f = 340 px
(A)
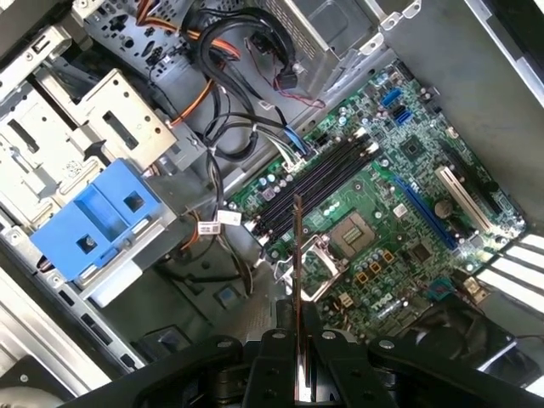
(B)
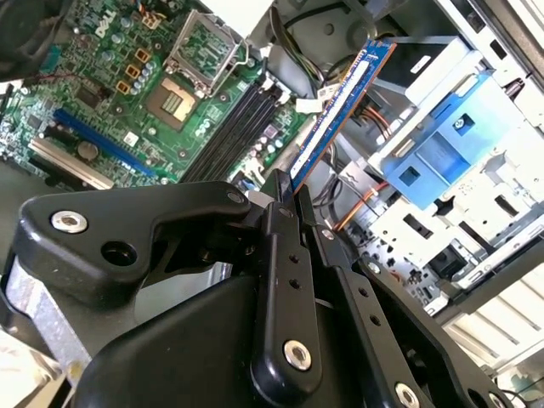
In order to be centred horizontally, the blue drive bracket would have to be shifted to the left.
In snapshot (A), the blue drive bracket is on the left.
